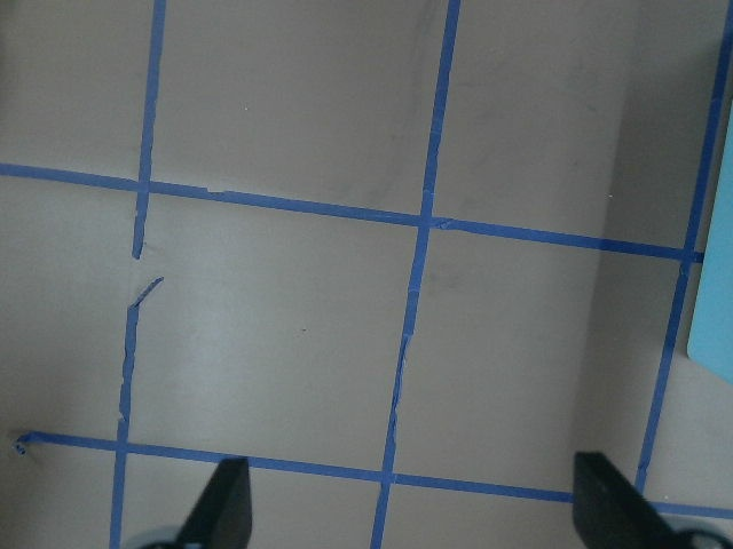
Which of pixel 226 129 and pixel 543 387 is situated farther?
pixel 543 387

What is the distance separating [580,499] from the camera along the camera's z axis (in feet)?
0.46

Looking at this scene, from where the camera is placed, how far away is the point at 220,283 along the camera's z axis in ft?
1.54

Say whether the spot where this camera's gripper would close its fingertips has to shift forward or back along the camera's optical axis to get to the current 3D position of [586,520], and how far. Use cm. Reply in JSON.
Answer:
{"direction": "back", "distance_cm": 2.3}

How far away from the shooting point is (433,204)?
46.5 centimetres

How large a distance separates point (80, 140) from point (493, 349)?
405mm

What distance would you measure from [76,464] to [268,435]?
18.1 cm

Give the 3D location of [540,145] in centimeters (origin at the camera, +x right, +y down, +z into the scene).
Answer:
(14.5, -10.9, 46.0)

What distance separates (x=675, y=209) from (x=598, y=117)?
10.8 centimetres

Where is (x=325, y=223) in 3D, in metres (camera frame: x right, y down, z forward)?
(-0.042, -0.042, 0.465)

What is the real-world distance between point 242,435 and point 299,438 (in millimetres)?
53

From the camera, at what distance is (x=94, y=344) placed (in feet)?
1.56

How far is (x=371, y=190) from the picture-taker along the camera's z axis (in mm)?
462

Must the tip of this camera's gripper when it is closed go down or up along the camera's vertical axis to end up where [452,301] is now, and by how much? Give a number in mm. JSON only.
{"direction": "up", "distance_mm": 33}

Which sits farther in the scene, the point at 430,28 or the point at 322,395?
the point at 322,395

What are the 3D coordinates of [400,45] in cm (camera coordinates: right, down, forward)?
(2.3, -19.1, 44.8)

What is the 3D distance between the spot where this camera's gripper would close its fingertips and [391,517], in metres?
0.38

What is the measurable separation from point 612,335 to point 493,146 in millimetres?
204

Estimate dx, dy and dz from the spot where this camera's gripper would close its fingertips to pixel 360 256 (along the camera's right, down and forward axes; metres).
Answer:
(-0.023, -0.073, 0.310)

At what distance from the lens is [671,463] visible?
50.0 centimetres

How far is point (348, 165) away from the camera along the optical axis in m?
0.46

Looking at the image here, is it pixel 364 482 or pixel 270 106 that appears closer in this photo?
pixel 270 106

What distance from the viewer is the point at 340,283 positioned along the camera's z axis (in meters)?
0.47

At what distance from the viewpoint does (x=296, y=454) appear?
0.49 meters

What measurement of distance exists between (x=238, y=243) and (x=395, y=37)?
222mm
